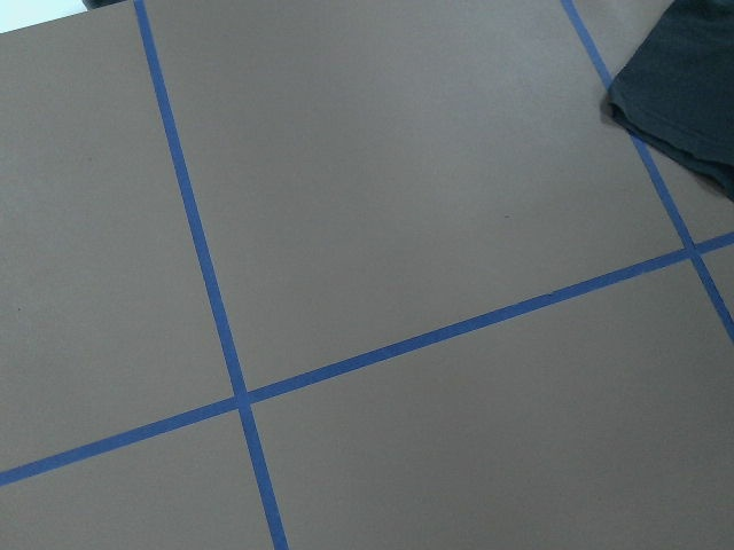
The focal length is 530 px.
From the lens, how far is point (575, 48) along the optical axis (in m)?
0.51

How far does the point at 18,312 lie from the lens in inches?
17.23

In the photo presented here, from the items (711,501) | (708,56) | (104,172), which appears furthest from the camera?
(708,56)

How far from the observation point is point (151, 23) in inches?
20.05

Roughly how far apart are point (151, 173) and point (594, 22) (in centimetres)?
44.5

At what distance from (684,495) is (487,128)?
343 millimetres

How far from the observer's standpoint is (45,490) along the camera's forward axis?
403 millimetres

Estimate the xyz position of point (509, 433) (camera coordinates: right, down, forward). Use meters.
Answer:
(0.112, 0.123, 0.422)

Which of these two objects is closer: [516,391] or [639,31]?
[516,391]

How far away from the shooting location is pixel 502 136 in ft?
1.60

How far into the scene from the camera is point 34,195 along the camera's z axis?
0.46 metres

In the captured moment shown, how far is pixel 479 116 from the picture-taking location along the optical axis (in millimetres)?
492

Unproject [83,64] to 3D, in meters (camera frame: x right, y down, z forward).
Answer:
(-0.266, -0.200, 0.497)

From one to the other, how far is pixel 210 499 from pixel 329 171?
28.5 centimetres

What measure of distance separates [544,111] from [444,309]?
21.2 centimetres

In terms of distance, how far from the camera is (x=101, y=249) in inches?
17.81

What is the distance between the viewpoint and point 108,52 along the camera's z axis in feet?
1.64

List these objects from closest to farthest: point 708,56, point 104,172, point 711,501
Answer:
1. point 711,501
2. point 104,172
3. point 708,56

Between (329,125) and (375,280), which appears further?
(329,125)

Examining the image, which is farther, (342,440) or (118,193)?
(118,193)

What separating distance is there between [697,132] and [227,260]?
44.1 centimetres

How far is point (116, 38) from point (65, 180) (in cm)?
14.9

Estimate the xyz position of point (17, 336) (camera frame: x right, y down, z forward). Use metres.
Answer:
(-0.284, 0.047, 0.432)
